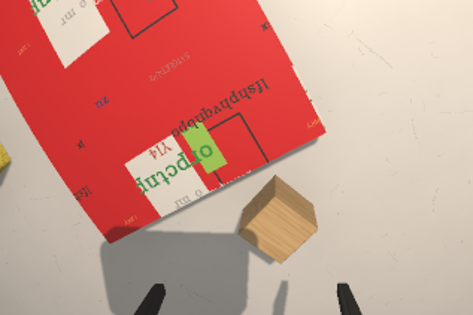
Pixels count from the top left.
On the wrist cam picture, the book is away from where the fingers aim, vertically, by 4.0 inches up.
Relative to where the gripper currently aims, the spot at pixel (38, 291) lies 8.6 inches to the left and 4.5 inches down.
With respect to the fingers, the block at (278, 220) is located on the right.
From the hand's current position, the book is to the left.
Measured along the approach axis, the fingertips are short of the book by 3.0 inches.
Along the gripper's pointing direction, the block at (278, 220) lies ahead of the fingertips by 2.5 inches.
